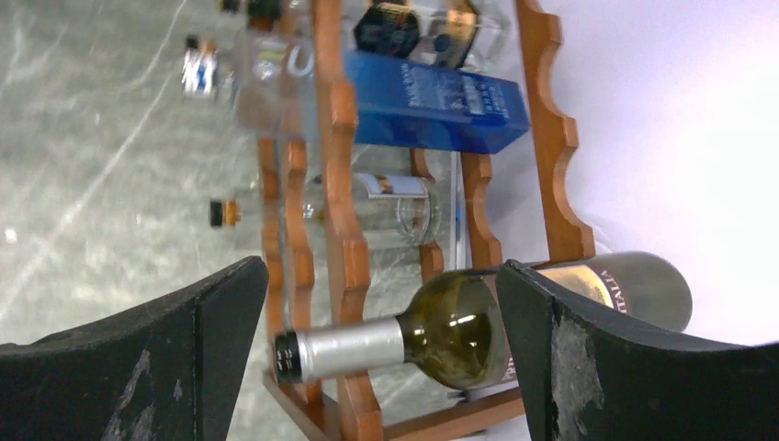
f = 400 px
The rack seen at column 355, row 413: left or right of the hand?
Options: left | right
left
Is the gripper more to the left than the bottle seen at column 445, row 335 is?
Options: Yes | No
Yes
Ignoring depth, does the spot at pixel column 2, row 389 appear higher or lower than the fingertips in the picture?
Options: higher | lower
lower
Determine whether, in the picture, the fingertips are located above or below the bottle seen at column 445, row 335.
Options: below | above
above
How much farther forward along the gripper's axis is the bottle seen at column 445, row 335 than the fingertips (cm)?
1.3 centimetres
